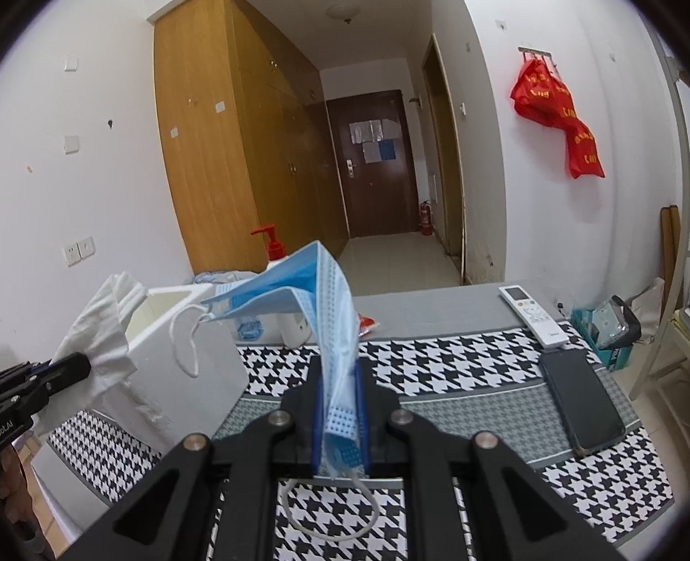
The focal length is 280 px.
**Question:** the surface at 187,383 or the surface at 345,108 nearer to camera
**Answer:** surface at 187,383

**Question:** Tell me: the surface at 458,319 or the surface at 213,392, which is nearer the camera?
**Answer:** surface at 213,392

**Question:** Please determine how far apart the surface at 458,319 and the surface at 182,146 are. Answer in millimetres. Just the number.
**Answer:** 1712

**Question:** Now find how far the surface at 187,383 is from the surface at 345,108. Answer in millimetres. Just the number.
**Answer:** 3950

